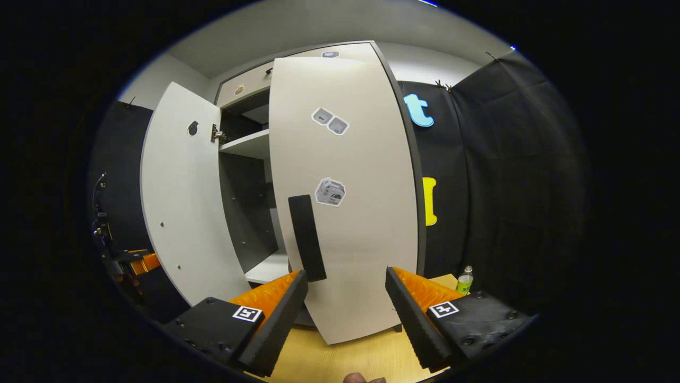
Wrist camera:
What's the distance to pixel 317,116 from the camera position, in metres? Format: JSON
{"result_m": 0.323}
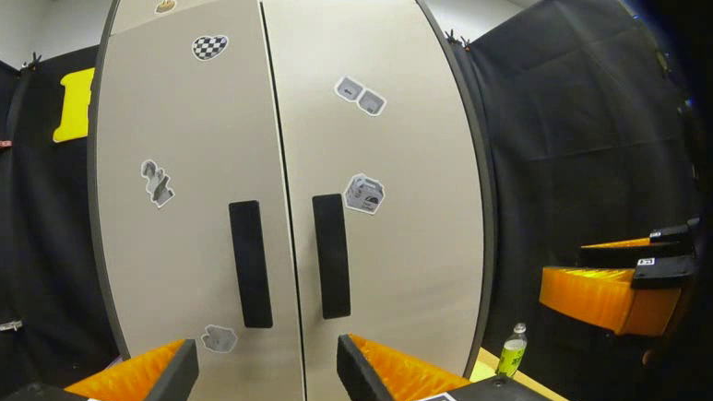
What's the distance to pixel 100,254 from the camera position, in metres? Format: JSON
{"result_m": 0.272}
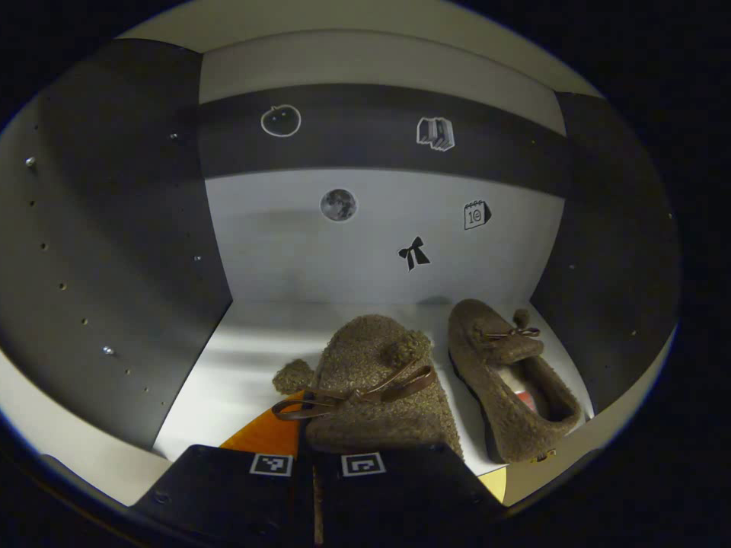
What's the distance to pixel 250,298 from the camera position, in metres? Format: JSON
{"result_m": 0.328}
